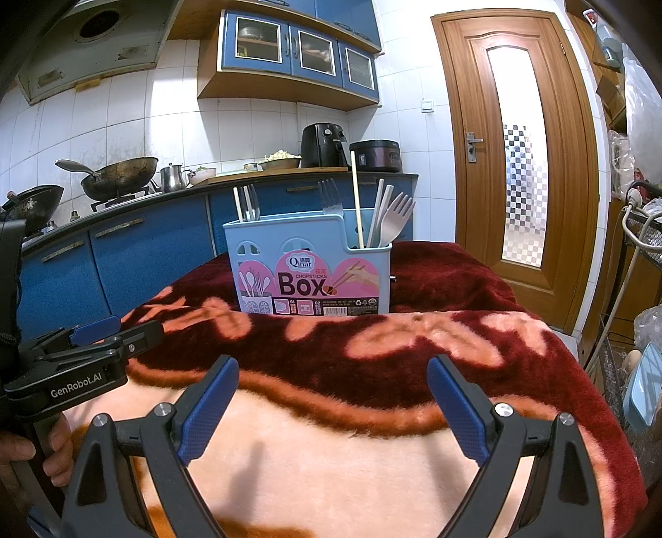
Depth of the point at [243, 179] from the viewer? Answer: Around 70.4 centimetres.
Estimate the real-world distance between the point at [243, 179] and the point at [282, 290]. Answer: Around 58.5 centimetres.
How far from the camera would you say the point at [272, 305] is? Answer: Around 29.2 centimetres.
Find the depth of the point at [210, 280]. Answer: Around 41.6 centimetres.
Does the point at [282, 290] lie farther from the camera than the point at [217, 106]? Answer: Nope.
Estimate the distance between the camera and the point at [500, 155]. Answer: Around 100.8 centimetres.
